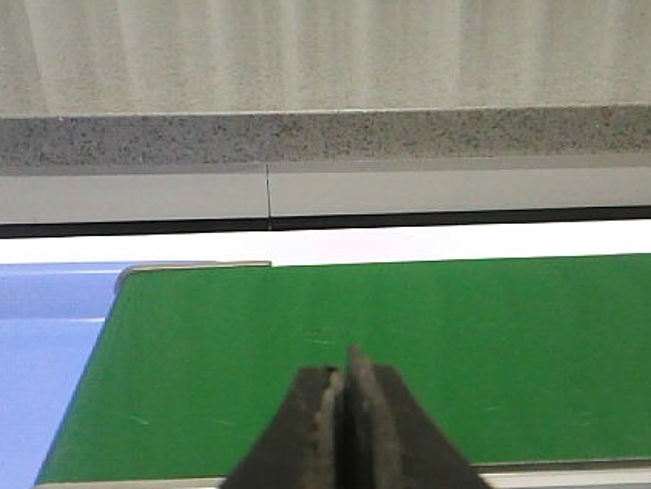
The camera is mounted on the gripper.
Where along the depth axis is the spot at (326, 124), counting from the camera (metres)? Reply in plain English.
The camera is separated from the spot at (326, 124) by 0.549 metres.
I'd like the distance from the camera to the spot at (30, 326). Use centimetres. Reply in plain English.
In camera coordinates, the spot at (30, 326) has a depth of 46.8 centimetres.
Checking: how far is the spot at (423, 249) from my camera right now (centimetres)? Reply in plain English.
The spot at (423, 249) sits 54.4 centimetres from the camera.
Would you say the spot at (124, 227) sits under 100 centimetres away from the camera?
Yes.
